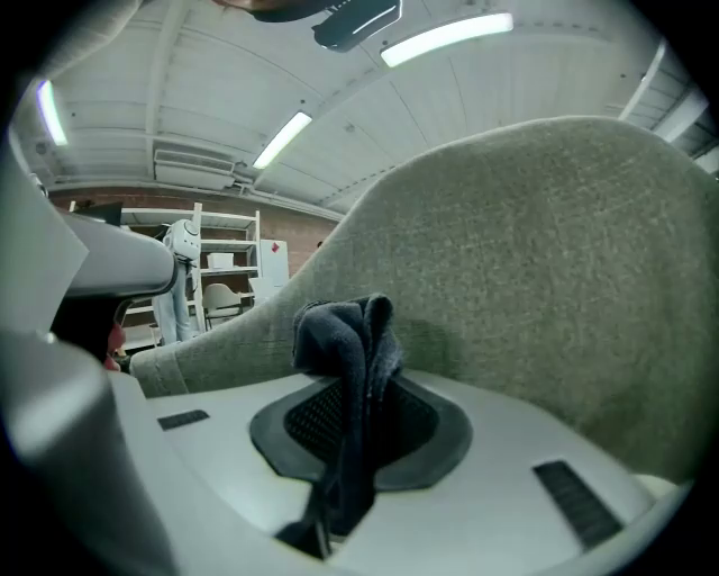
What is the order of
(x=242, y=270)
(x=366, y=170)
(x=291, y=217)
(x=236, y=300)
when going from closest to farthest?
(x=236, y=300), (x=242, y=270), (x=366, y=170), (x=291, y=217)

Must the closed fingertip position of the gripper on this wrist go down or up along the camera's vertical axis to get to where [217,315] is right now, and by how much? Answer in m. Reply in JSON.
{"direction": "down", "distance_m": 0.372}

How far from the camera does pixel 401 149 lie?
2542mm

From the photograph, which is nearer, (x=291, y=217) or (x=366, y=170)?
(x=366, y=170)

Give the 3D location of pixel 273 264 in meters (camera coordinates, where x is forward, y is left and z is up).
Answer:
(2.819, 1.628, 0.330)

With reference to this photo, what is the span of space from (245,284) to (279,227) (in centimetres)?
152.6

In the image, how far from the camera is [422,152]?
2.61 meters

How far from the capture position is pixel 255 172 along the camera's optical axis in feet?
8.34

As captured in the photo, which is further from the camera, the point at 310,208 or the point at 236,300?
the point at 310,208

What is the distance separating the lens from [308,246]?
419.9 cm

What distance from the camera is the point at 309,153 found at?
7.999 ft

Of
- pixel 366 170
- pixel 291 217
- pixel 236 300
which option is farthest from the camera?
pixel 291 217

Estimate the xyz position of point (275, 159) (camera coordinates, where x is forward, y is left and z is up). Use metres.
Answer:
(2.162, 1.410, 1.978)

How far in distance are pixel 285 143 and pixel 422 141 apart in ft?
7.20

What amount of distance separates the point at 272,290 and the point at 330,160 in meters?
2.58

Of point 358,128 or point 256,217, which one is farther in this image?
point 256,217

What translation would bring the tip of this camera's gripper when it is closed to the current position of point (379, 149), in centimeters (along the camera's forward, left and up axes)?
(241.8, -26.9, 241.9)

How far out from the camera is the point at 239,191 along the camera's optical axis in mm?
2592

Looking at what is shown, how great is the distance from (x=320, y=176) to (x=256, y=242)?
1937mm

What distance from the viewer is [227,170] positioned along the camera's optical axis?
2035mm

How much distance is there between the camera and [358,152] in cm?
258.3

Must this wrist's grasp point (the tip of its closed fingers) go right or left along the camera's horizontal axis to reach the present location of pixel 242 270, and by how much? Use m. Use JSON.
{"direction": "left", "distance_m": 1.977}

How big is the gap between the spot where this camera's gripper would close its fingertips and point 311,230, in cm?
465.2

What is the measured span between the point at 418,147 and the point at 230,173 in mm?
3284

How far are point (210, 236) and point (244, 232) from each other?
659 millimetres

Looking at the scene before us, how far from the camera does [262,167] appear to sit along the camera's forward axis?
2.04m

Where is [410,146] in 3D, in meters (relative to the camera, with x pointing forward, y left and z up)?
(2.467, -0.819, 2.416)
